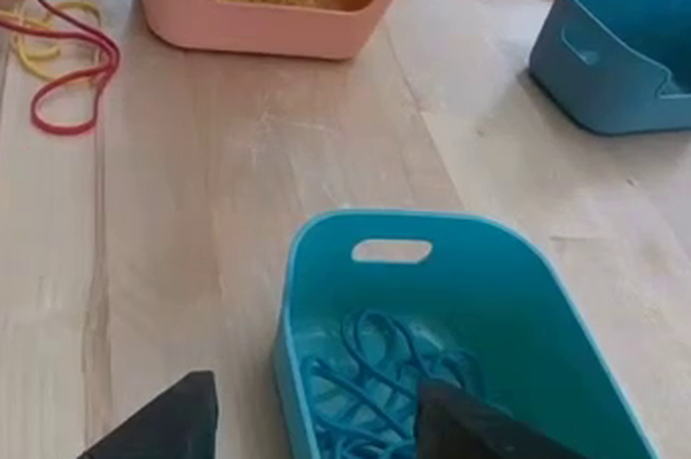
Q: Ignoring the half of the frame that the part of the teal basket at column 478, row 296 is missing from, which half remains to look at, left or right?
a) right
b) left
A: a
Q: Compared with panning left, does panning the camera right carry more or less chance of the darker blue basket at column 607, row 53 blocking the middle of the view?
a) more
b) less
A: a
